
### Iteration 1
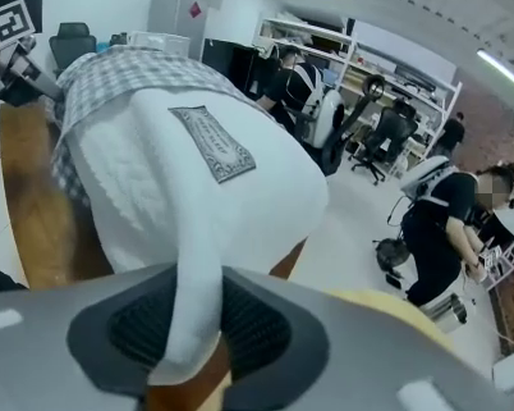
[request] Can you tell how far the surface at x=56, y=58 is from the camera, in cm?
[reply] 84
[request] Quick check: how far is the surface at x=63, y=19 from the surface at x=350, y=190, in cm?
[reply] 340

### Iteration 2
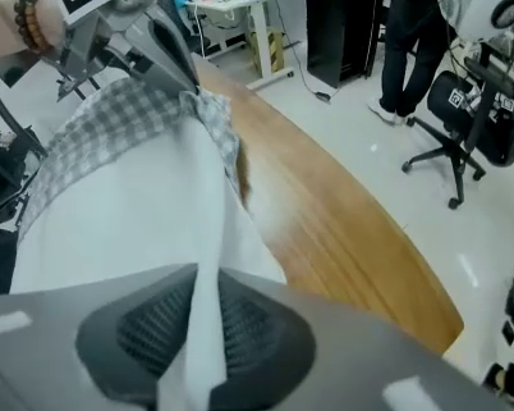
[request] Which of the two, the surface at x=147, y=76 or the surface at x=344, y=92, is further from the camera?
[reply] surface at x=344, y=92
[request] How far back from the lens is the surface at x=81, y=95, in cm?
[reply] 120

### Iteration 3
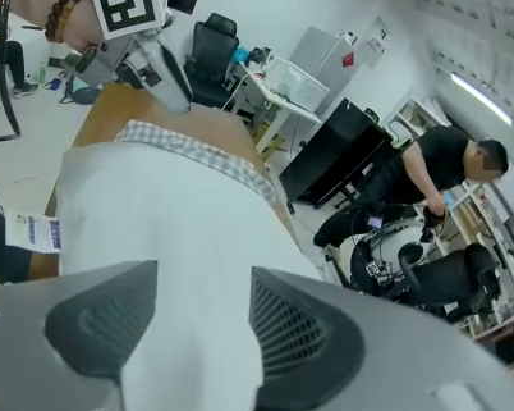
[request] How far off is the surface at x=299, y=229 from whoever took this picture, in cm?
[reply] 174
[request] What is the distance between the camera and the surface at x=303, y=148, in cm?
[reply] 180
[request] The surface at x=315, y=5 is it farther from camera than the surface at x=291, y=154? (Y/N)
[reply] N

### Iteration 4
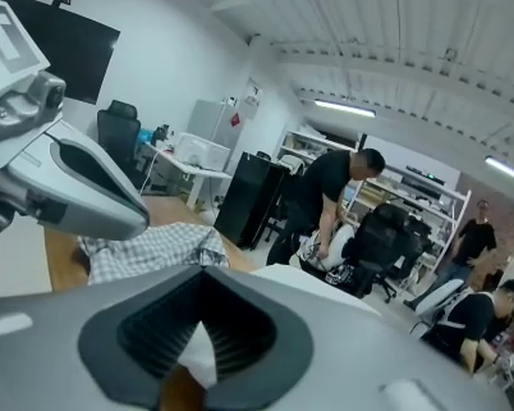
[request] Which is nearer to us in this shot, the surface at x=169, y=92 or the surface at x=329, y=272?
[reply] surface at x=329, y=272
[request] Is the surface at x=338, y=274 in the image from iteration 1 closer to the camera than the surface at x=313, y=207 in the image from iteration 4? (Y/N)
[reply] Y
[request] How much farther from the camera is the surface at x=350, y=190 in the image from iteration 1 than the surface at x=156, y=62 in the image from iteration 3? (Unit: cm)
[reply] 197
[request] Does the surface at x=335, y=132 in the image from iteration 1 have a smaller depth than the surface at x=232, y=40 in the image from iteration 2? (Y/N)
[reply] Y
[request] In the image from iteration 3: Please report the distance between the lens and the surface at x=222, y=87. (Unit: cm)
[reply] 173
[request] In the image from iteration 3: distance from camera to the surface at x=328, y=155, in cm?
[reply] 161
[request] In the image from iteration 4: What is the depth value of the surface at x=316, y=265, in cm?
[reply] 145
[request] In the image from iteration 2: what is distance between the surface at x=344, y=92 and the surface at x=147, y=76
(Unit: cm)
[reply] 156
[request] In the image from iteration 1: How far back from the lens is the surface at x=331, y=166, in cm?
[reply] 138
